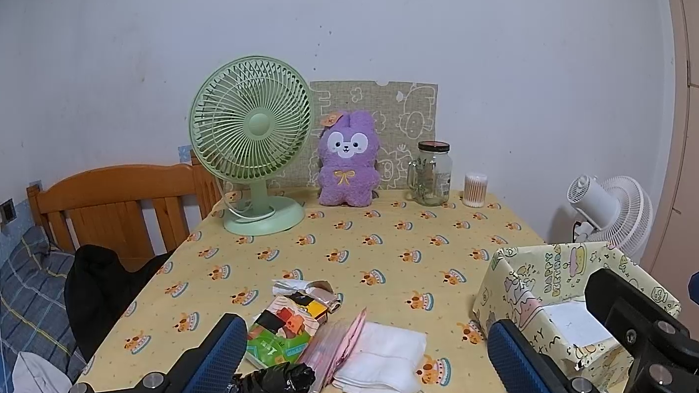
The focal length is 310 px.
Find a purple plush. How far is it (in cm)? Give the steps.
Position in the image: (348, 165)
Edge pixels: (319, 159), (376, 158)
Apparent size = √((376 - 319)² + (159 - 158)²) = 57 px
True size ≈ 13.2 cm
Distance from the camera = focal length × true size / apparent size = 310 × 13.2 / 57 = 71.8 cm
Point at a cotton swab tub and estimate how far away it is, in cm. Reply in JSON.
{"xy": [475, 190], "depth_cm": 68.3}
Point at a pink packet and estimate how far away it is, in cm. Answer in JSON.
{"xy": [335, 343], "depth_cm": 28.5}
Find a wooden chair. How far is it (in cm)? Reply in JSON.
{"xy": [115, 202], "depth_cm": 70.9}
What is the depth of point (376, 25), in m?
0.616
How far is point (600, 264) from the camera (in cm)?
32.3
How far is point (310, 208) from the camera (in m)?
0.682
